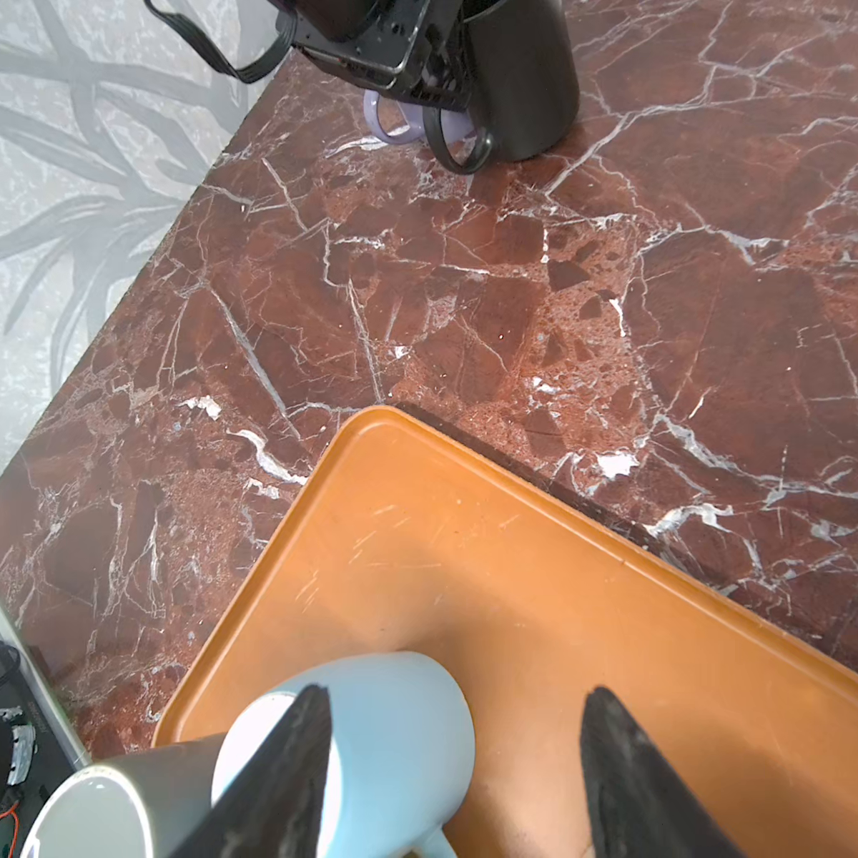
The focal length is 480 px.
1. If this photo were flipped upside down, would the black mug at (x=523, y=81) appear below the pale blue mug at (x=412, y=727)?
Yes.
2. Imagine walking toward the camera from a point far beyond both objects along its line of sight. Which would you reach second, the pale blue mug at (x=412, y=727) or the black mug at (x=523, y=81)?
The pale blue mug.
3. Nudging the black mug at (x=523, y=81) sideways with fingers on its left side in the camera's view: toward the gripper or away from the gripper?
Away from the gripper.
